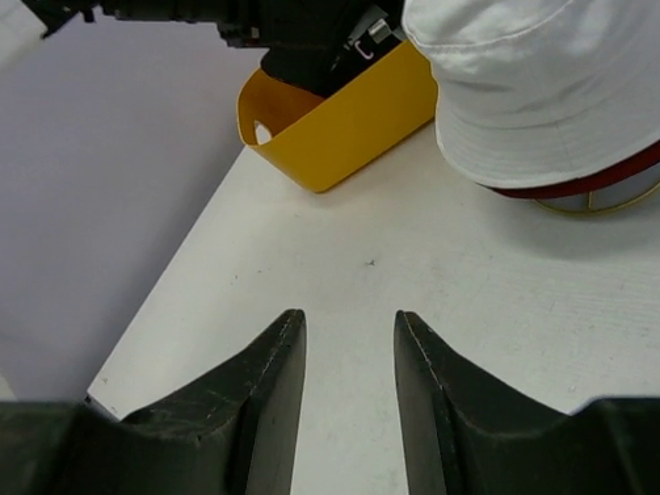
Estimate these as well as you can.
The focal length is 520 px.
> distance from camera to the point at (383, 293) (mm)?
532mm
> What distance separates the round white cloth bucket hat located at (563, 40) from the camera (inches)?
11.6in
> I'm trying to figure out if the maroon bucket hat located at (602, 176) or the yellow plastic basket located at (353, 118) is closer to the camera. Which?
the maroon bucket hat
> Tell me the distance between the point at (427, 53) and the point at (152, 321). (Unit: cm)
58.5cm
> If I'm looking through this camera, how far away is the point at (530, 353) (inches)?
15.9in
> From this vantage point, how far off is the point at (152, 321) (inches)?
30.2in
